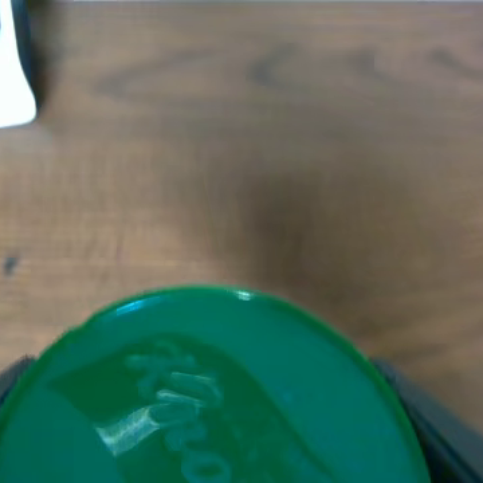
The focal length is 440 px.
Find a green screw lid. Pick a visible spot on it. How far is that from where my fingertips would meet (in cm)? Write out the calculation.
Where the fingertips would meet: pixel (197, 399), depth ≈ 9.5 cm
Green screw lid: pixel (204, 388), depth ≈ 7.4 cm
Forward = object depth - fingertip depth = 7.4 - 9.5 = -2.1 cm
Right of the fingertips ≈ 0.1 cm
Down from the fingertips ≈ -0.9 cm
Total distance = √(forward² + right² + down²) = √((-2.1)² + 0.1² + (-0.9)²) = 2.3 cm
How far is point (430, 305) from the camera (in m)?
0.325
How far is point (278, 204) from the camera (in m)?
0.351
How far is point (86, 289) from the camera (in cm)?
32.9
